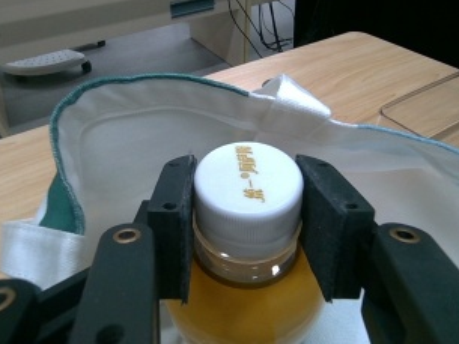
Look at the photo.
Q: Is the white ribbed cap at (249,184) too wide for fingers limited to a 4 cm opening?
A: no
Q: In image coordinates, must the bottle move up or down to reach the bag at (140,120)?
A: up
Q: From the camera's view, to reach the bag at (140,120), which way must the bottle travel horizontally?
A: left
